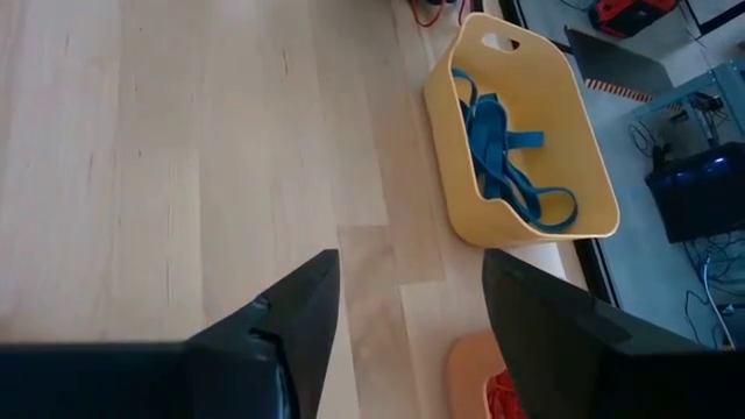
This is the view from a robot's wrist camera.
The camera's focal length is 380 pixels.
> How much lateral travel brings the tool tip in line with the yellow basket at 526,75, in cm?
About 15.2 centimetres right.
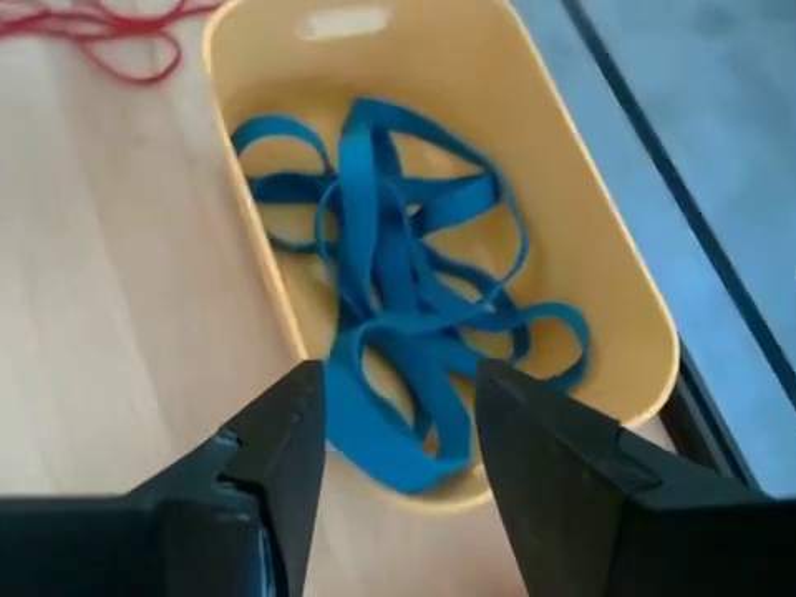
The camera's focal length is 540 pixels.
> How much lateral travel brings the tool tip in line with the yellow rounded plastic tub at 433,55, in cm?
About 3.4 centimetres right.
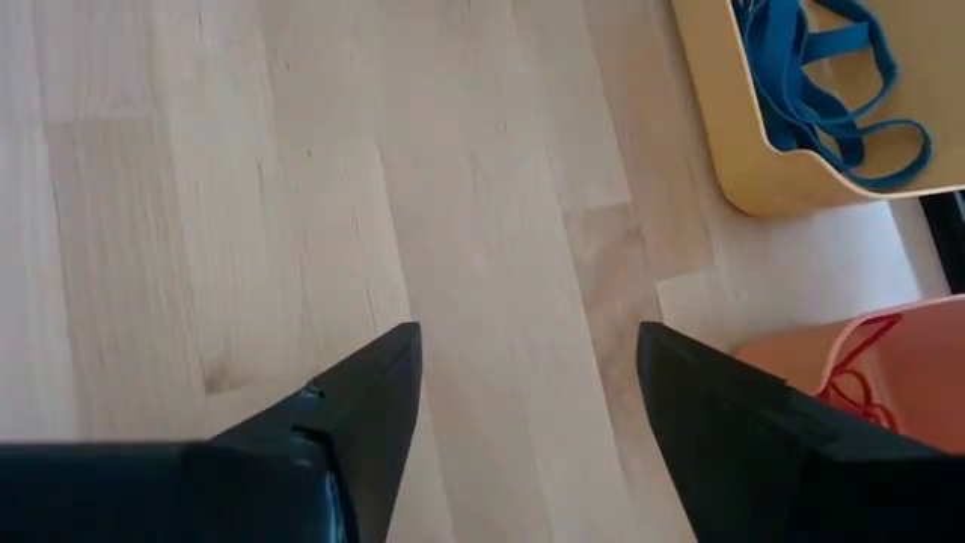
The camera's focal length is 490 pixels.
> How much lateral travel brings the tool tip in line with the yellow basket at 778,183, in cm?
About 14.8 centimetres right.
